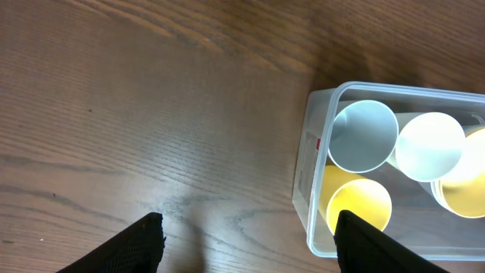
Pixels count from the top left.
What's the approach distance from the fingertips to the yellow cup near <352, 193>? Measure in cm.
14.7 cm from the fingertips.

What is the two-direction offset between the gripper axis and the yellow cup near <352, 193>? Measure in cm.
Move the gripper 12.1 cm right and 10.5 cm down.

